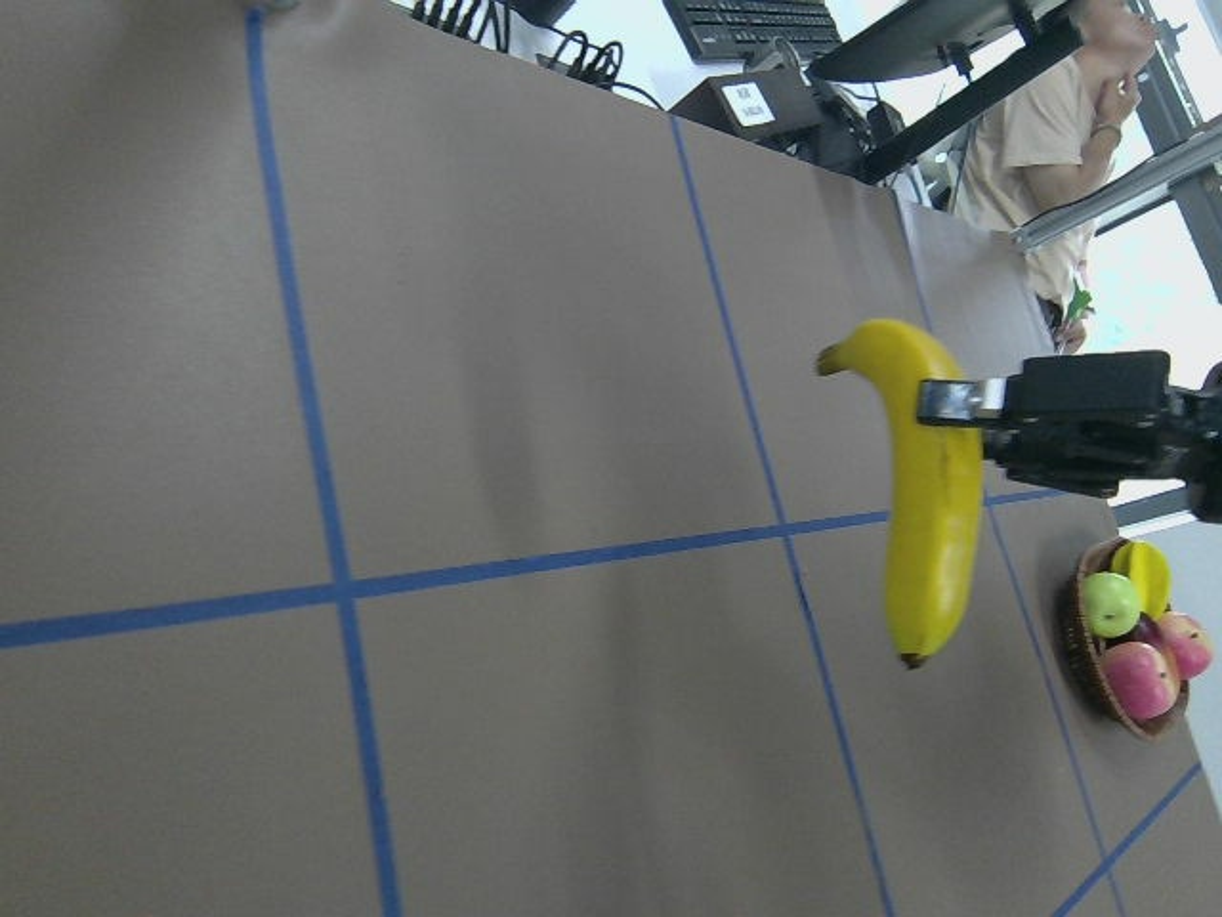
> Would it be a mistake to describe the pink fruit at 1142,682 as being to the right of the banana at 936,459 in this photo?
no
> Should a person facing the camera turn left to look at the green fruit at 1110,593?
yes
> Which side of the image centre is crowded by the banana, left or right?
right
> In a list sorted by decreasing x-coordinate, would an object exactly at the image centre come after or before the green fruit at 1110,593?
after
> Suppose a leash fixed at the camera lets a toy go as far as the green fruit at 1110,593 at most. Could the toy get to the banana?
yes
